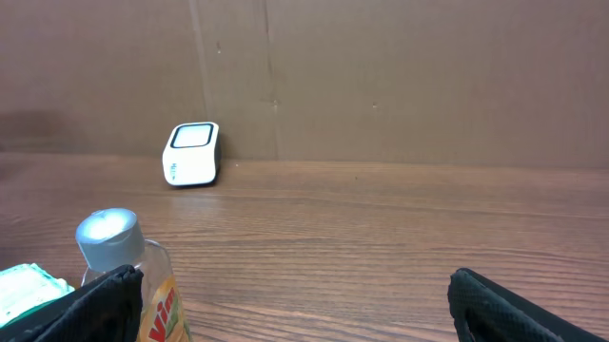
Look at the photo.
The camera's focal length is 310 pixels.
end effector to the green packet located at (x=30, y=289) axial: 0.147 metres.
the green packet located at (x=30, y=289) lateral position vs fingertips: Left: 0.262 metres.
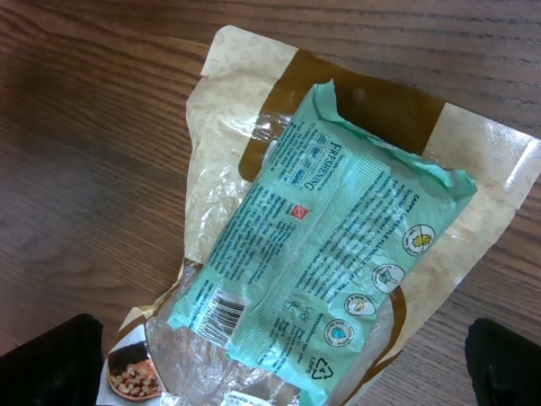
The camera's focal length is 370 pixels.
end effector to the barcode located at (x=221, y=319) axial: 0.045 metres.
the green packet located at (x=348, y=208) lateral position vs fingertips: Right: 0.021 metres.
